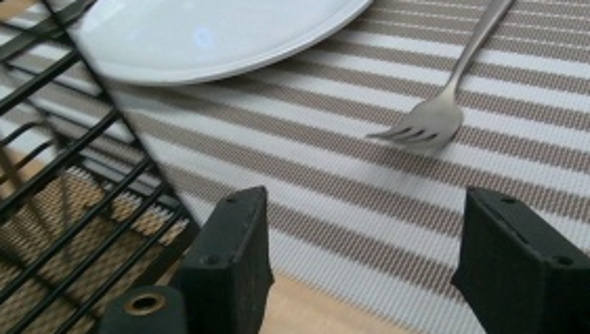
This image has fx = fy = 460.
Please compute the straight-line distance between the point at (385, 257) and the point at (448, 15). Give it in cm. Number only.
15.8
please estimate depth for the point at (448, 15)
Give it in cm. Number only.
25.2
Find out if the point at (307, 272) is farther than 10 centimetres from the camera
yes
